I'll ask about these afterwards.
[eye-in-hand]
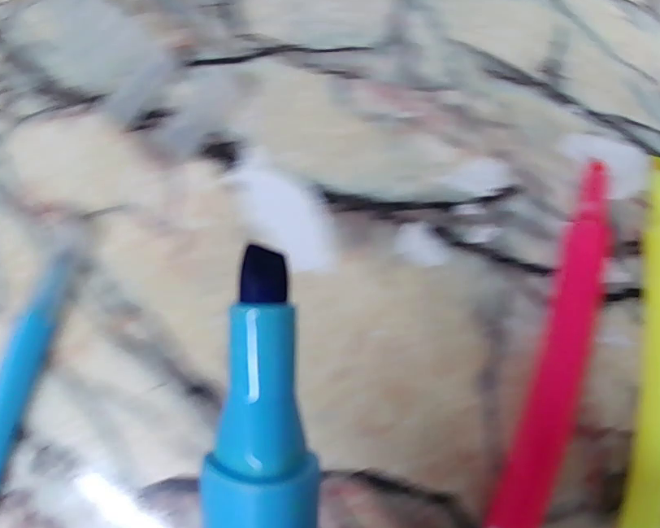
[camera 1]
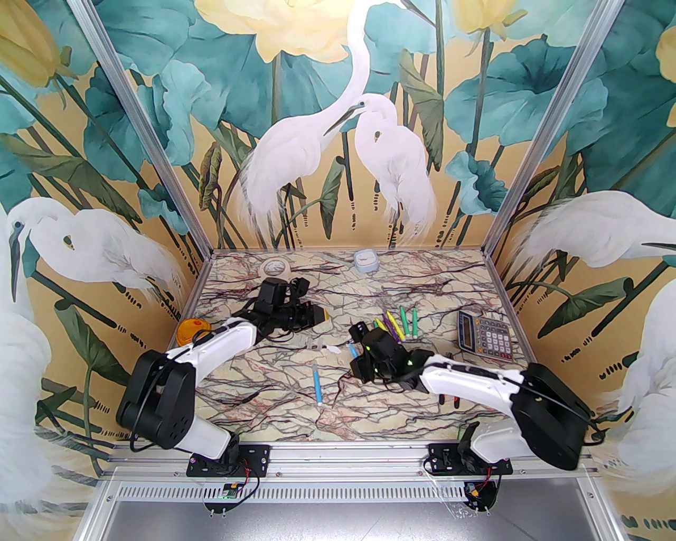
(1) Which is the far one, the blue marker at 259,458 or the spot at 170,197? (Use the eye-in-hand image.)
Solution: spot at 170,197
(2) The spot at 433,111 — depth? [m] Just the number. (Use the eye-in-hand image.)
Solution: 0.182
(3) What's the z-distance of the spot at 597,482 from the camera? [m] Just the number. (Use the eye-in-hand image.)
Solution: 0.140
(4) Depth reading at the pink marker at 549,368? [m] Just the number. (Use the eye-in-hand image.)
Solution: 0.143
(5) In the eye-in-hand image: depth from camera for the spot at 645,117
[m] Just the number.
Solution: 0.169
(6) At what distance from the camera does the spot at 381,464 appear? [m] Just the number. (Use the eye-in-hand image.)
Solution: 0.152
